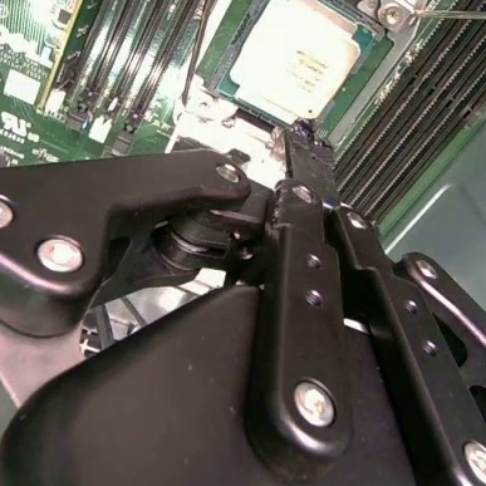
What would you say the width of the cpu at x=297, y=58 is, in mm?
Around 42 millimeters, I'd say.
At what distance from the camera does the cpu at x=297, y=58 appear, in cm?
It's roughly 19.9 centimeters from the lens.
